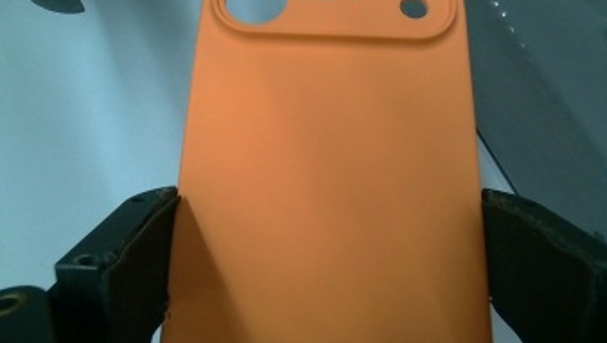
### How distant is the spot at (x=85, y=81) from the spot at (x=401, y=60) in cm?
About 14.7 cm

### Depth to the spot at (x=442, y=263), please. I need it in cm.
About 8.0 cm

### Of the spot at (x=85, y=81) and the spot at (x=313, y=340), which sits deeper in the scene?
The spot at (x=85, y=81)

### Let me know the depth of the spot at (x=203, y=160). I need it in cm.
About 8.5 cm

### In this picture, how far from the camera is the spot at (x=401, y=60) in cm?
About 9.1 cm

